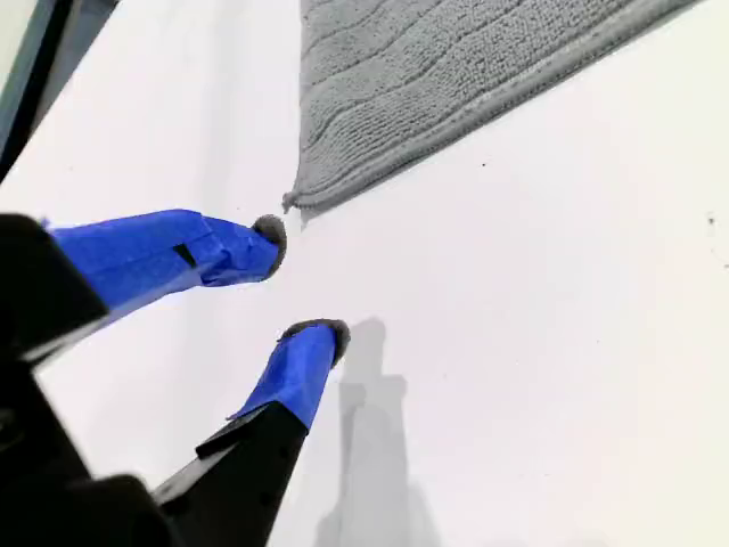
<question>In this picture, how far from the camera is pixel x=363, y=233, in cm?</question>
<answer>roughly 16.8cm</answer>
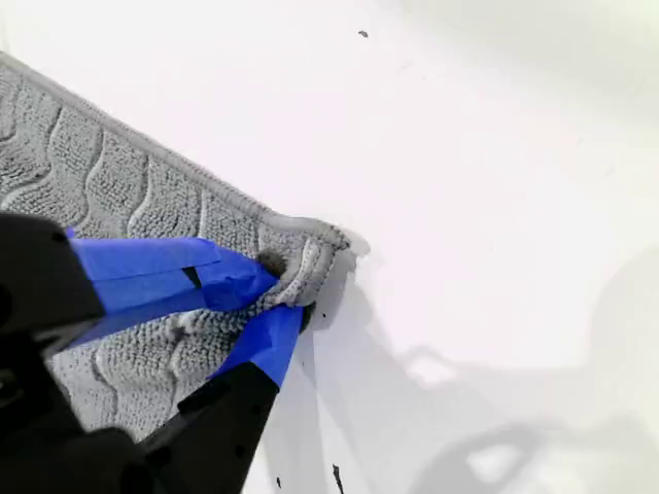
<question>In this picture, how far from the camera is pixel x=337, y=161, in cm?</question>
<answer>roughly 14.5cm</answer>
